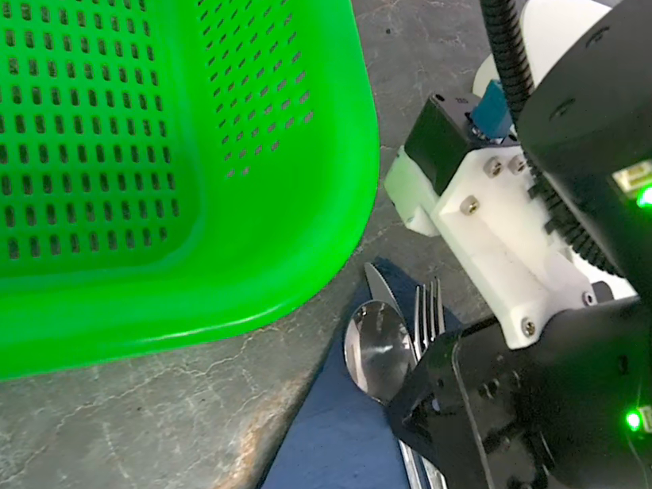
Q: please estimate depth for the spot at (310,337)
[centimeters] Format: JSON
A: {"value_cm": 26}
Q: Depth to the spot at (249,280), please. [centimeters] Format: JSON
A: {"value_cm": 16}
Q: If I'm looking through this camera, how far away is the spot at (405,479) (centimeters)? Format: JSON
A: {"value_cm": 26}
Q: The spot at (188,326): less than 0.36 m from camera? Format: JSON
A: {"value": true}
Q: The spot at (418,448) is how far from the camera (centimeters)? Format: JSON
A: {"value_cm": 24}
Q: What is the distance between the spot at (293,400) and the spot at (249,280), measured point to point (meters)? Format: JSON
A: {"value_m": 0.11}
